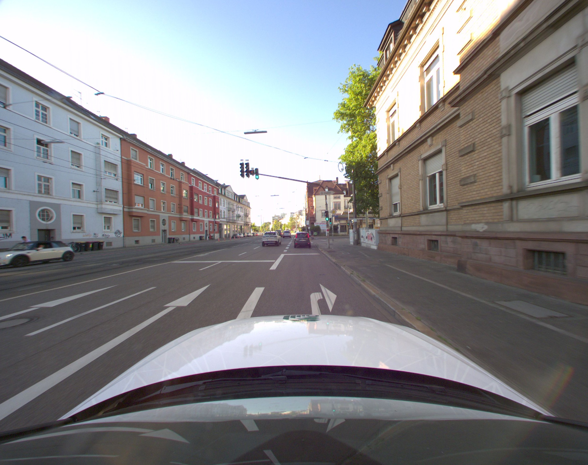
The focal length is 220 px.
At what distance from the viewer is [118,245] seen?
2908 centimetres

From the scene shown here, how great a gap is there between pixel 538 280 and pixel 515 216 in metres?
1.42

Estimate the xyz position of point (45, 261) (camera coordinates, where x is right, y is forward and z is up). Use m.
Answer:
(-15.21, 13.26, -1.80)

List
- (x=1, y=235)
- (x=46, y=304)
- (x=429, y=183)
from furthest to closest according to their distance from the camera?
(x=1, y=235) → (x=429, y=183) → (x=46, y=304)

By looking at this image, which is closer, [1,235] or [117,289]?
[117,289]

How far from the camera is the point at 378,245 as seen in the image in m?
14.8

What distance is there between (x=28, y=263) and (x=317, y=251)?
57.2 feet

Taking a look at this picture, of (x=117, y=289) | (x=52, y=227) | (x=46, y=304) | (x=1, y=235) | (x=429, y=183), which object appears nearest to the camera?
(x=46, y=304)

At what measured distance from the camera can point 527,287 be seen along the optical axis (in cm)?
460

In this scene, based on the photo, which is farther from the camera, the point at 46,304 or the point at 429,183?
the point at 429,183

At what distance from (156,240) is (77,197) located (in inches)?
531

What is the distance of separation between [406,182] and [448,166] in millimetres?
3047

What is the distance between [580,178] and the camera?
3.77m

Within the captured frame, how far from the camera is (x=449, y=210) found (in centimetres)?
791

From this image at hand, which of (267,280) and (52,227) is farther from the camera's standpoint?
(52,227)

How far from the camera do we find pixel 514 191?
5000 mm

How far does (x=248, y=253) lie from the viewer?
1608cm

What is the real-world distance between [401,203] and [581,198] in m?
7.84

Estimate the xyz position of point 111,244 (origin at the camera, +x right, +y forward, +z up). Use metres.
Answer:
(-23.70, 27.98, -1.70)

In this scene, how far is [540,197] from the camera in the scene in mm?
4456

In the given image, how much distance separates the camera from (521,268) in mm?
4800

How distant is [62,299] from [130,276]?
2.81 meters

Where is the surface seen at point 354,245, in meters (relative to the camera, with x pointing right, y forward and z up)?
(4.87, 19.11, -1.24)
